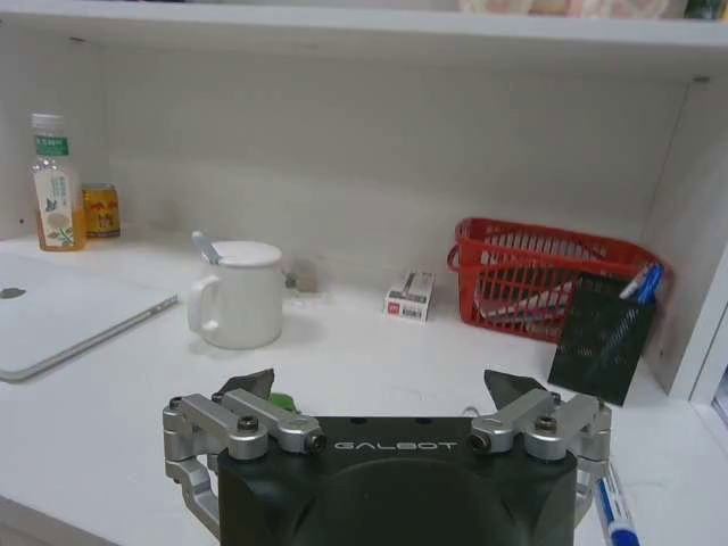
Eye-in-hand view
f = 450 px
Operator: Check whether the white mug measures more than 2.2 inches from side to side. (Y/N)
Robot: Y
Operator: Out of the small box at (407,298) and the white mug, which one is the farther away?
Robot: The small box
Operator: Distance, the small box at (407,298) to the white mug at (236,300)? Roughly is fine.
Robot: 9 inches
